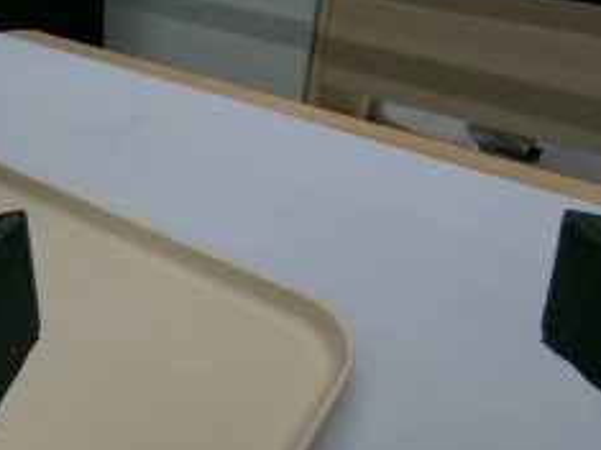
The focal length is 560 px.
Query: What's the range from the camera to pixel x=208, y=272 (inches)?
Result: About 10.2 in from the camera.
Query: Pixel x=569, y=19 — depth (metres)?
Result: 1.193 m.
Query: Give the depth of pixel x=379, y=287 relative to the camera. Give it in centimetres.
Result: Roughly 27.8 cm from the viewpoint.
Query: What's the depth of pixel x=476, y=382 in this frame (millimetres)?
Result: Maybe 234 mm.
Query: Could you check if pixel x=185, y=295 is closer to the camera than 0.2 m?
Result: No.
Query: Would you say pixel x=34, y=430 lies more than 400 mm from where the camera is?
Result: No.
